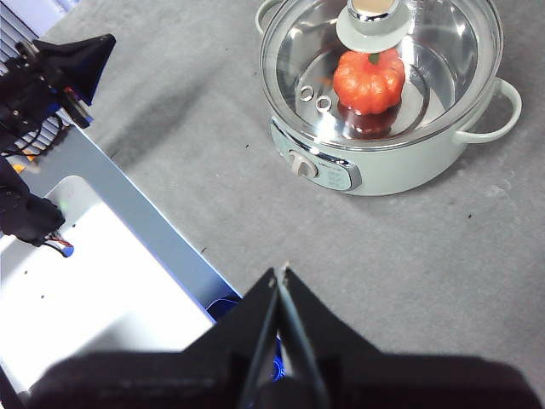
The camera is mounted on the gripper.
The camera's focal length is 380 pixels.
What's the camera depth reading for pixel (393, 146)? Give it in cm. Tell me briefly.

Depth: 35.5 centimeters.

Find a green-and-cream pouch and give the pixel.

I can't spot any green-and-cream pouch.

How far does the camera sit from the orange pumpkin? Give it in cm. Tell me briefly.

42.3 centimeters or so.

